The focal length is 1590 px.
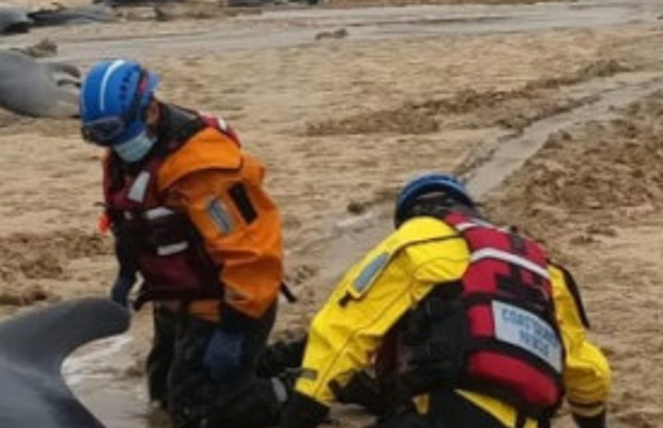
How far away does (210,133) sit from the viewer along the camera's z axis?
251 inches

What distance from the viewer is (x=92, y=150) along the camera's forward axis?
12690 millimetres

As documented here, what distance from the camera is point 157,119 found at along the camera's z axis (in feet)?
20.7

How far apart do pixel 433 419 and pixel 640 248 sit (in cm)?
420

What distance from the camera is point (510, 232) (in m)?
5.19

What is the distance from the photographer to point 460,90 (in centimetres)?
1590

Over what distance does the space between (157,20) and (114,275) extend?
20.0 metres

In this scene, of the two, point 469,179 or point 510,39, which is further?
point 510,39

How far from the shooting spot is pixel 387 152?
12.2m

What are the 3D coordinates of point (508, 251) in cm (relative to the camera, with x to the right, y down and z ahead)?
(54, 11, 499)

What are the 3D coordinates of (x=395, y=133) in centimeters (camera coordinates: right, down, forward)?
(52, -66, 1315)

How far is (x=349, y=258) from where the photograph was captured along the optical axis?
898 cm

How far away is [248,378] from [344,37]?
16.5 meters

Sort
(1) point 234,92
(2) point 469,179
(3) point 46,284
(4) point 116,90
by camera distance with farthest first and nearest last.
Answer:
(1) point 234,92, (2) point 469,179, (3) point 46,284, (4) point 116,90

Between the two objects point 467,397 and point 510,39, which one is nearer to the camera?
point 467,397

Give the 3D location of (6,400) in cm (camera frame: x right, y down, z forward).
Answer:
(-98, 56, 475)

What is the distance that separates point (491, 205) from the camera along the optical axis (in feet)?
33.4

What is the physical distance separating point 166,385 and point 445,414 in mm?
2008

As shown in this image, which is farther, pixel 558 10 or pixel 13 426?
pixel 558 10

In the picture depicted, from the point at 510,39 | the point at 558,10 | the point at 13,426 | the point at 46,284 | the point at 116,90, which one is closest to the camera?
the point at 13,426

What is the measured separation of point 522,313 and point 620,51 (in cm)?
1500

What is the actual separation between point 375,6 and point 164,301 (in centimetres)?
2428

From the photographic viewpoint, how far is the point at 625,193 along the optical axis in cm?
1033
